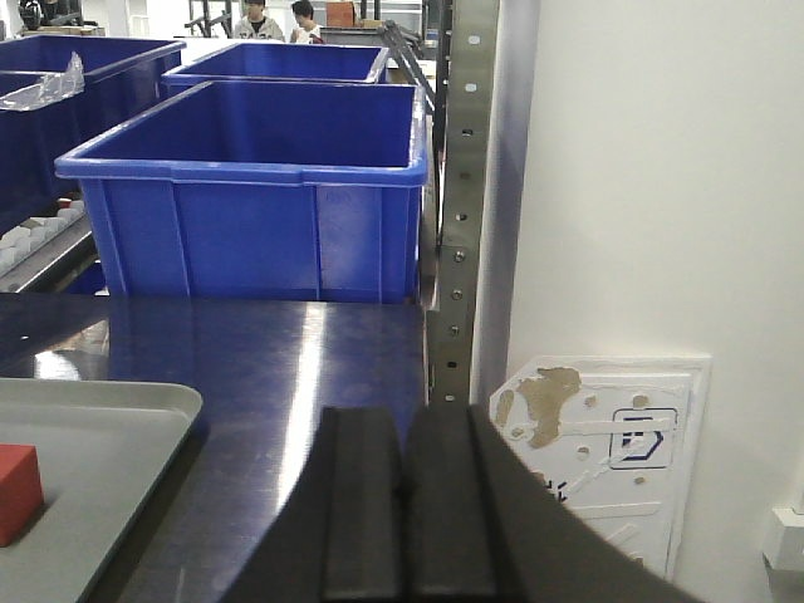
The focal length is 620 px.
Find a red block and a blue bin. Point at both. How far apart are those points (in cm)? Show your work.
Red block: at (20, 484), depth ≈ 31.3 cm
Blue bin: at (244, 189), depth ≈ 59.5 cm
Difference in the image plane ≈ 19.5 cm
Depth difference = 59.5 - 31.3 = 28.2 cm
Total distance = sqrt(difference in the image plane^2 + depth difference^2) = sqrt(19.5^2 + 28.2^2) = 34.3 cm
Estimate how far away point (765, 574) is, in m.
1.00
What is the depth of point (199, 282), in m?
0.65
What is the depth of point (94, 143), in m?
0.63
